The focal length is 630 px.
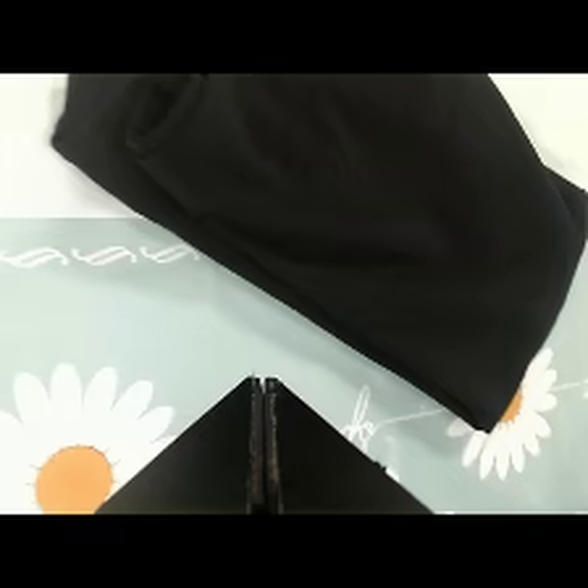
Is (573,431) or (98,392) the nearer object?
(98,392)

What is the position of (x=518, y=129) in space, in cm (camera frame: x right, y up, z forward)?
(17.4, 12.4, 44.9)

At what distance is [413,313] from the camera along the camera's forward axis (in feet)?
1.362

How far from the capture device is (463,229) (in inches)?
17.06

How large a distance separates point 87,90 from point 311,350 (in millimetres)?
190

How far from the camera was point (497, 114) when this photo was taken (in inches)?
17.27

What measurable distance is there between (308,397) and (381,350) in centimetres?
6.0

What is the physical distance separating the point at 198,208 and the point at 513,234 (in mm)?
239

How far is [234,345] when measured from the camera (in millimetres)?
357

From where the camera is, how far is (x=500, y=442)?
0.469 metres

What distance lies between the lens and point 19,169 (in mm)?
296

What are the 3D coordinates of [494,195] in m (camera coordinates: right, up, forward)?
(0.154, 0.076, 0.440)

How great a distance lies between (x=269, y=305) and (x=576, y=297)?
0.280 meters

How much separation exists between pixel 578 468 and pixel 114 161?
0.435 metres

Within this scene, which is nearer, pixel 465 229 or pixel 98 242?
pixel 98 242

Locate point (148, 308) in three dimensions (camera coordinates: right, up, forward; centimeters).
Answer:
(-6.6, -0.2, 33.1)

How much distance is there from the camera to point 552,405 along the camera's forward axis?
1.626 feet

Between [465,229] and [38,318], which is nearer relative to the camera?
[38,318]

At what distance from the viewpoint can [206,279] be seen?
34.6cm

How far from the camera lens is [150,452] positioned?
335 mm

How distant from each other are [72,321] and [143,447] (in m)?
0.077
